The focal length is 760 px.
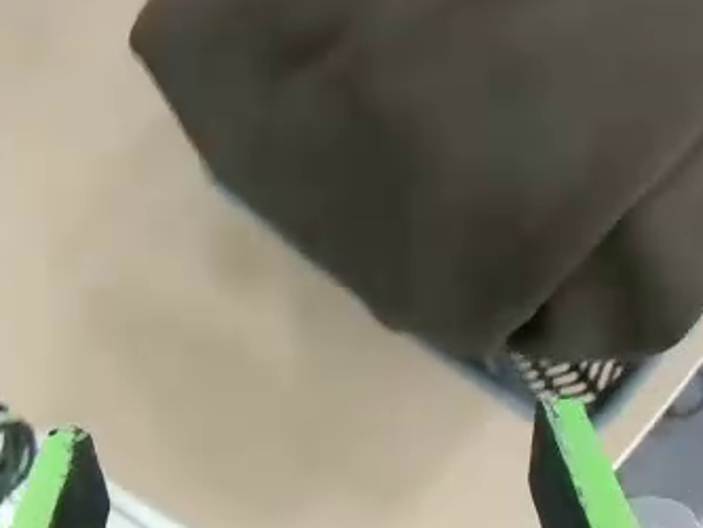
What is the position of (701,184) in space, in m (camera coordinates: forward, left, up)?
(0.194, -0.095, 0.021)

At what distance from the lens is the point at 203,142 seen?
0.904 feet

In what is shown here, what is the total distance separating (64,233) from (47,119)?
68 mm

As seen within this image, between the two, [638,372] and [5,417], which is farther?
[5,417]

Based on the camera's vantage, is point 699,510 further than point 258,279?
Yes

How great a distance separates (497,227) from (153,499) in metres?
0.346

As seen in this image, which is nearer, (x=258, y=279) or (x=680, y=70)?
(x=680, y=70)

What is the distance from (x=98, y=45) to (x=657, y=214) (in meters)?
0.330

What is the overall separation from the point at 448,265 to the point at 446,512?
30.1cm

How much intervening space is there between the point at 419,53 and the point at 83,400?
1.100 feet

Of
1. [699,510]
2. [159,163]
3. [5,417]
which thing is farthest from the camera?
[699,510]

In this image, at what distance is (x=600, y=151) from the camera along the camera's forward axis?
0.196 m

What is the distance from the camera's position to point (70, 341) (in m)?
0.445

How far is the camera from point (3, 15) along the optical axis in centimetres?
40.2

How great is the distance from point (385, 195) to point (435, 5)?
0.060 meters

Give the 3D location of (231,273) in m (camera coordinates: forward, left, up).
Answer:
(0.443, 0.070, -0.006)

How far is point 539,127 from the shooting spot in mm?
203

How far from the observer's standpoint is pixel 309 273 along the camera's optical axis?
0.446 meters

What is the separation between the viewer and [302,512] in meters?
0.477

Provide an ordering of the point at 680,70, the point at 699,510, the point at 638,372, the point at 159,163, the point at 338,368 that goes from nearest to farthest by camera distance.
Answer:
the point at 680,70 → the point at 638,372 → the point at 159,163 → the point at 338,368 → the point at 699,510

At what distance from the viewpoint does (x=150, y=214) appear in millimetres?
433

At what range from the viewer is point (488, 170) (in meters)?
0.211

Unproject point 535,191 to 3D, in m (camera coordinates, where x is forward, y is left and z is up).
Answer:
(0.205, -0.050, 0.020)
